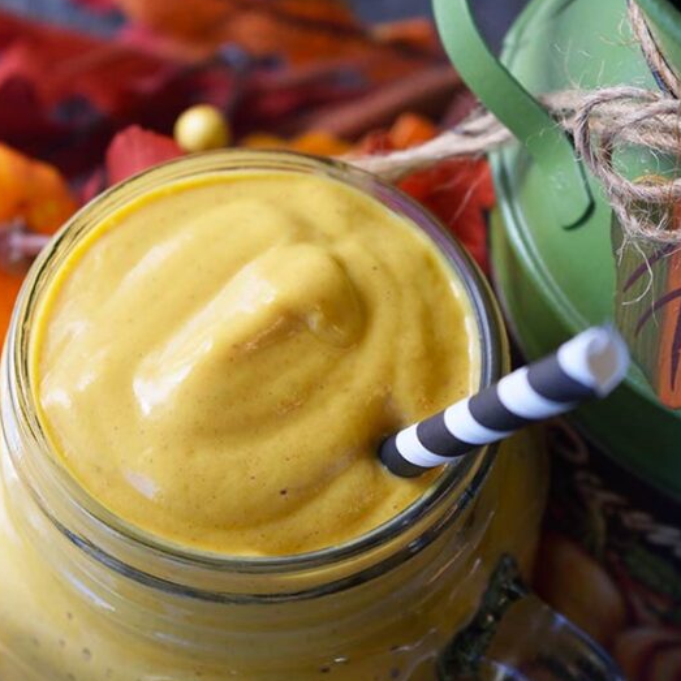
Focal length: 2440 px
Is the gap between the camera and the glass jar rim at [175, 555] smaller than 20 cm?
no
